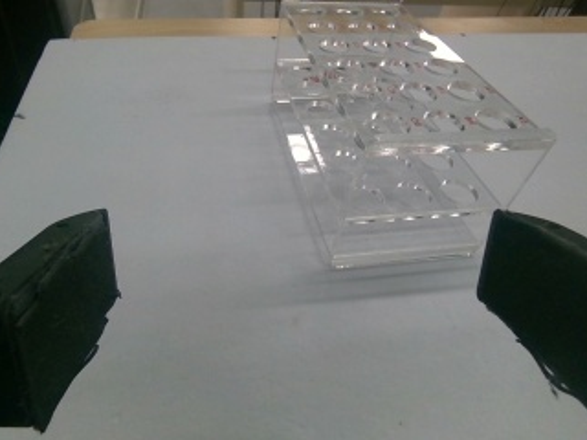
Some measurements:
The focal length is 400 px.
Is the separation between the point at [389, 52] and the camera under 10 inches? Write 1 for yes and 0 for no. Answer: 1
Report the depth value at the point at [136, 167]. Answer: about 9.1 inches
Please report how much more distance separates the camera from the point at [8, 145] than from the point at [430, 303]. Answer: about 1.5 inches
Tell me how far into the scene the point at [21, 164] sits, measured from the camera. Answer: about 8.7 inches
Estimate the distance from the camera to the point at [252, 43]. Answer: about 14.4 inches
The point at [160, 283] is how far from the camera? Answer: about 7.0 inches
